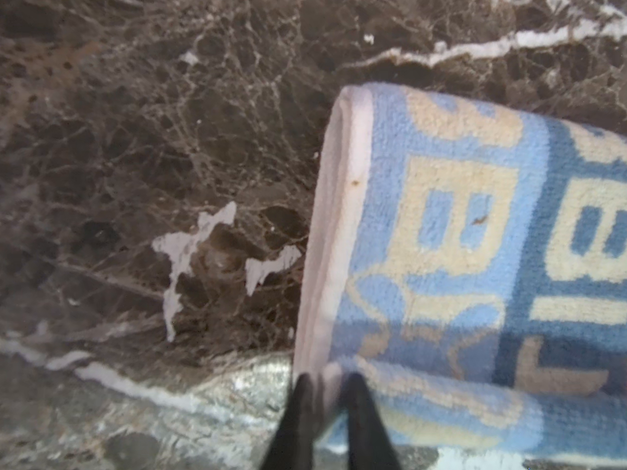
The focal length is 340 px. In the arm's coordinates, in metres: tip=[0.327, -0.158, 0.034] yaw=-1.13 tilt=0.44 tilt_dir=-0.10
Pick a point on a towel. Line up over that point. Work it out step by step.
Towel: pixel (561, 284)
Going straight down, the gripper lands at: (325, 396)
Error right in the image ≈ 0.085 m
Error up in the image ≈ 0.022 m
Image right, in the arm's axes = (cos(yaw), sin(yaw)) = (cos(-1.13), sin(-1.13)) = (0.427, -0.904)
Image up, in the arm's axes = (-sin(yaw), cos(yaw)) = (0.904, 0.427)
Move = error right * image right + error up * image up = 0.085 * (0.427, -0.904) + 0.022 * (0.904, 0.427) = (0.056, -0.067) m
Target = tip + move = (0.327, -0.158) + (0.056, -0.067) = (0.383, -0.225) m
Length of the move = sqrt(0.056^2 + (-0.067)^2) = 0.087 m
Already lined up (within 0.02 m)? 0.087 >= 0.02, so no
